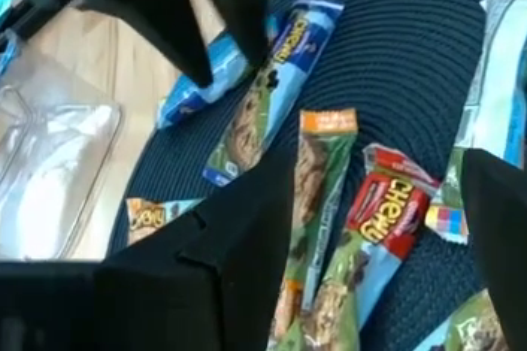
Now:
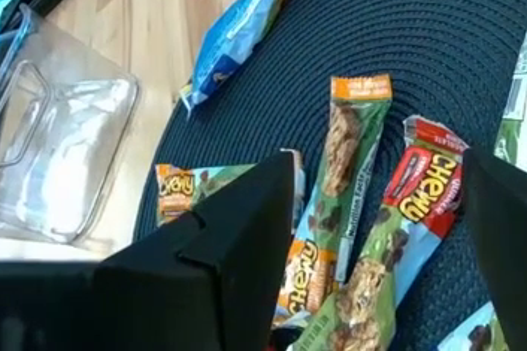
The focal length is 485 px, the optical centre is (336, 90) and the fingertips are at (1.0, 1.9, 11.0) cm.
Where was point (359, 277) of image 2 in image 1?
[323, 299]
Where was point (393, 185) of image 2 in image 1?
[354, 210]
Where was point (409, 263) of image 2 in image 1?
[371, 285]
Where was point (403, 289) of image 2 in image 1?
[366, 311]
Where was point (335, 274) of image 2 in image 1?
[302, 303]
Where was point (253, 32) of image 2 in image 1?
[229, 73]
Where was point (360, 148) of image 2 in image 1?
[327, 180]
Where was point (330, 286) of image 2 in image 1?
[297, 314]
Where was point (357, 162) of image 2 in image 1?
[324, 192]
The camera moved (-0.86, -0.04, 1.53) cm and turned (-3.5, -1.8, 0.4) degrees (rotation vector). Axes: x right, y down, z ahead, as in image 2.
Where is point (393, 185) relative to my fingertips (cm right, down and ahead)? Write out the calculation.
In image 1: (354, 210)
Lens distortion: small
Corrected for the turn = (354, 210) rotated by (3.5, 1.8, -0.4) degrees = (370, 179)
Disparity in x = 370 - 393 = -23 px
Pixels from centre = 370 - 336 = 34 px
Depth = (focal length × move right - pixels from centre × move ahead) / disparity = (485 × (-0.86) - 34 × 1.53) / (-23) = (-417.1 - 52.02) / (-23) = -469.12 / (-23) = 20.4 cm
Right of the camera = (x - centre x) × depth / focal length = (393 - 336) × 20.4 / 485 = 2.4 cm
Down from the camera = (y - centre y) × depth / focal length = (185 - 90) × 20.4 / 485 = 4.0 cm
From the fingertips = (right, down, depth) - fingertips = (2.4, 4.0, 20.4) - (1.0, 1.9, 11.0) = (1.4, 2.1, 9.4) cm
Is that point where the fingertips would close? no
